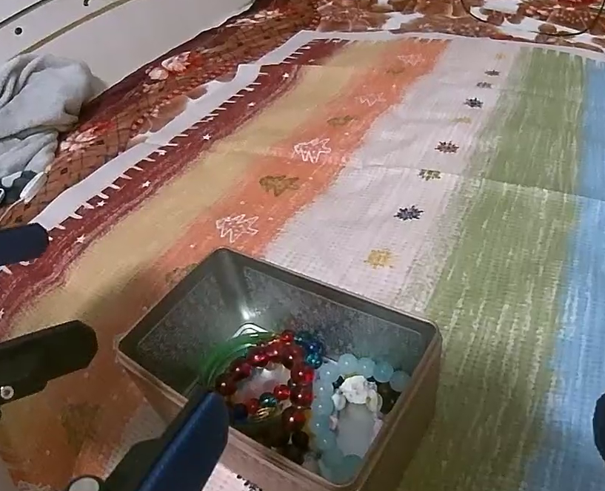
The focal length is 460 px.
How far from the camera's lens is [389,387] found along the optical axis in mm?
237

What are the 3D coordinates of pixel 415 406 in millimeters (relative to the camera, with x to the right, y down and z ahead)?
(46, 69, 181)

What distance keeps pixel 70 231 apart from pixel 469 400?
41.6 cm

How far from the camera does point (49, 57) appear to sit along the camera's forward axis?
25.99 inches

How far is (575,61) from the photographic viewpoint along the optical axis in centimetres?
56.6

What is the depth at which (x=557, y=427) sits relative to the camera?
0.200 metres

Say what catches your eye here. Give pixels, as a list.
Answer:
- tin (394, 456)
- red bracelet (264, 364)

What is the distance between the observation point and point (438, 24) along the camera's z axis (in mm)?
754

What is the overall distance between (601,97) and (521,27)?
30.6 centimetres

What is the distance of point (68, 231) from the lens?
44.6 cm

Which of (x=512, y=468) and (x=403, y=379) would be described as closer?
(x=512, y=468)

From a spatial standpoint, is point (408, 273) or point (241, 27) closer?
point (408, 273)

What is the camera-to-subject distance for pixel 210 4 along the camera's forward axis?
102.1 centimetres

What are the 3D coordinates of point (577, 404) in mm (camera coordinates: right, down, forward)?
(148, 89, 206)

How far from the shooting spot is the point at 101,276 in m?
0.380

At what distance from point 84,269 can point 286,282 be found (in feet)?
0.802

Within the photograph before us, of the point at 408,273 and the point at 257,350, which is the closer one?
the point at 257,350

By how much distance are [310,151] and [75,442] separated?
352mm
